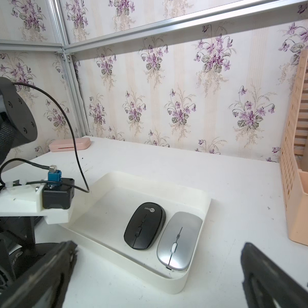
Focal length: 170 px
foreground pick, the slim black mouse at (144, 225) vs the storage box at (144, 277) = storage box
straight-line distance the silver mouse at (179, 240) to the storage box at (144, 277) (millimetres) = 77
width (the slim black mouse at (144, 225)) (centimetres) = 5.6
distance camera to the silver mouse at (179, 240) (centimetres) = 28.8
